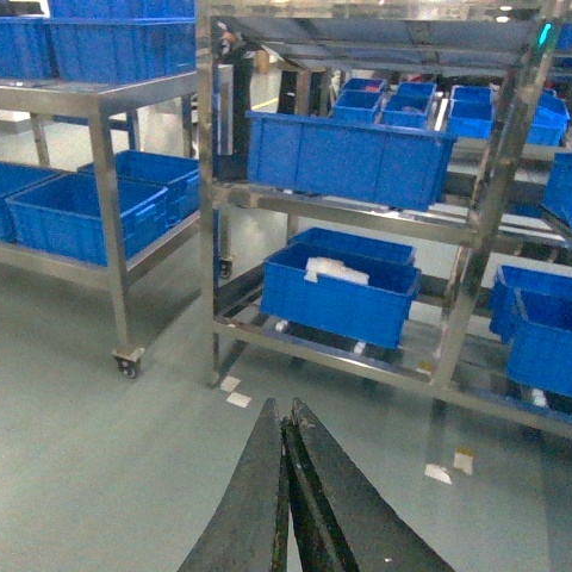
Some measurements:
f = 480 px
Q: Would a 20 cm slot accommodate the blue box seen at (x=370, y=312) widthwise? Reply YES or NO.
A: NO
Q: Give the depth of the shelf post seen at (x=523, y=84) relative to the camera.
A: 85.9 cm
